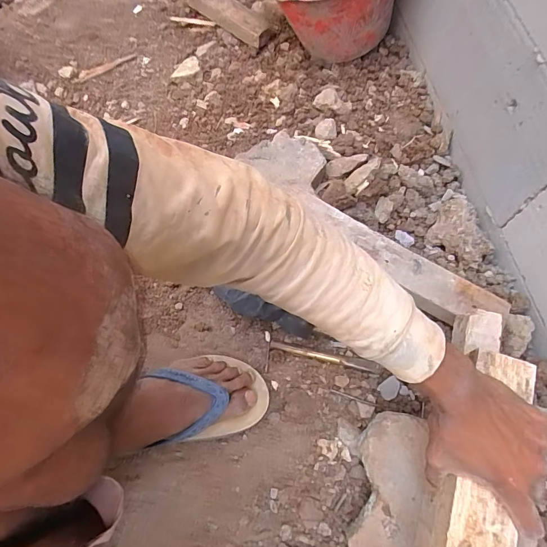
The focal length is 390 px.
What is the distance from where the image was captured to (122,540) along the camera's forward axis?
0.45m

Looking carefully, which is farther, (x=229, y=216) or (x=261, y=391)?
(x=261, y=391)

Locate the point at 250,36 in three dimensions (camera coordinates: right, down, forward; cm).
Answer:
(-5.2, -53.2, 86.6)

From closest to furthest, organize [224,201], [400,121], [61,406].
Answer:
[61,406] → [224,201] → [400,121]

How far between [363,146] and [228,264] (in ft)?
1.59

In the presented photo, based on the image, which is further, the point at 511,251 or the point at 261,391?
the point at 511,251

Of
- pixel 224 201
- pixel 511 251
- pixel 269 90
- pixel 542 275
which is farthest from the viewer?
pixel 269 90

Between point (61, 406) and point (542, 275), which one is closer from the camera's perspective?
point (61, 406)

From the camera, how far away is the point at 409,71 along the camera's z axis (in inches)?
28.94

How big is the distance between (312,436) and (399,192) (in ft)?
1.38

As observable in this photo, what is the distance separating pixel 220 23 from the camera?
2.961ft

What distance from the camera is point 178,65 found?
0.87 meters

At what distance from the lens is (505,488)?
329mm

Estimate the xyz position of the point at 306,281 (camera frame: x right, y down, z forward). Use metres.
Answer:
(0.027, 0.007, 0.315)

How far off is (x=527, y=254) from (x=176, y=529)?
1.944 feet

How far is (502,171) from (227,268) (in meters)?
0.47

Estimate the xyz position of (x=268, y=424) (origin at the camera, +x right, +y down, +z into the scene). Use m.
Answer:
(-0.007, 0.205, 0.526)

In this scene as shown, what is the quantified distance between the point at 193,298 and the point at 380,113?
49.2 cm

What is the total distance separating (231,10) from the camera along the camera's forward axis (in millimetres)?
884

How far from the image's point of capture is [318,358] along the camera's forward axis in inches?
22.43

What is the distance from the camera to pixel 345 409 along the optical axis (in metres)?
0.53

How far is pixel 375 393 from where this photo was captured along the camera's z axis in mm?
542

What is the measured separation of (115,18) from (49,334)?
1.15m
